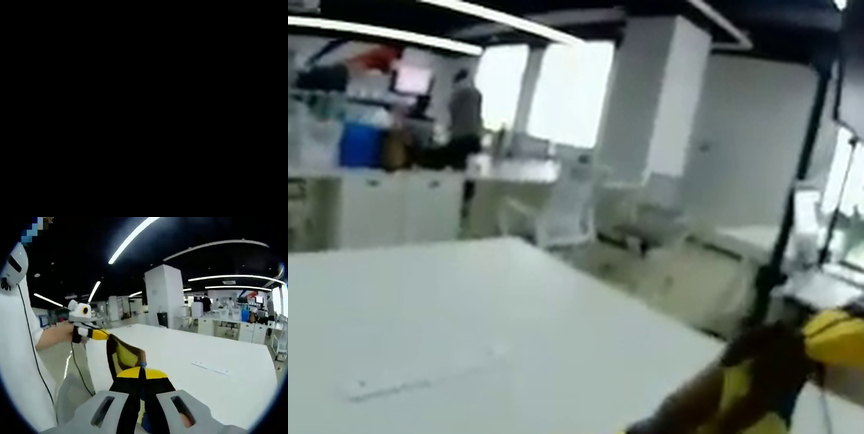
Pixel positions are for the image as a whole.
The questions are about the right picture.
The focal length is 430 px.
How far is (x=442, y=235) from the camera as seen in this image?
8.628 feet

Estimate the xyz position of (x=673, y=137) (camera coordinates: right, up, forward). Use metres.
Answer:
(1.065, 0.892, 4.653)

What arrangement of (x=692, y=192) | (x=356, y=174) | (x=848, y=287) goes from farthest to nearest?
(x=692, y=192) → (x=356, y=174) → (x=848, y=287)

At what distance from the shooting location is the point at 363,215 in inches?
88.51

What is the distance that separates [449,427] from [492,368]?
166 mm

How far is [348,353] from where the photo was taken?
0.606 meters

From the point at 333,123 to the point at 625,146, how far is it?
3.169 m

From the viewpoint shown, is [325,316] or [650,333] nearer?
[325,316]

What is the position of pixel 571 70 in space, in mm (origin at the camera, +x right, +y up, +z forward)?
(-102, 2253, 6387)

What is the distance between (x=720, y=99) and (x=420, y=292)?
5.059 meters

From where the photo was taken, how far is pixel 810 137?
96.7 cm

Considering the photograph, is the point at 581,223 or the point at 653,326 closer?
the point at 653,326

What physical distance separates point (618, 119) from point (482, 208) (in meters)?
2.080

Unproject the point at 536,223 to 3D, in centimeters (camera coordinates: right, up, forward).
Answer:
(-22.0, -3.2, 244.6)

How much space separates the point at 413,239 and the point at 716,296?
2.544m

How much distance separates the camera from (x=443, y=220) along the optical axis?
261.5 centimetres

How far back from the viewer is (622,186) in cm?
367.4

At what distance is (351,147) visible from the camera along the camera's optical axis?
89.25 inches

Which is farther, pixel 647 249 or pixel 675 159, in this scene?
pixel 675 159

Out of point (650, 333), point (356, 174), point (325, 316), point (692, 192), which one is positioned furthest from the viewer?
point (692, 192)

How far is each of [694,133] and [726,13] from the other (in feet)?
5.591

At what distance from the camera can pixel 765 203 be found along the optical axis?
15.537 ft

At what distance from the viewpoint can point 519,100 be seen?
7096 mm
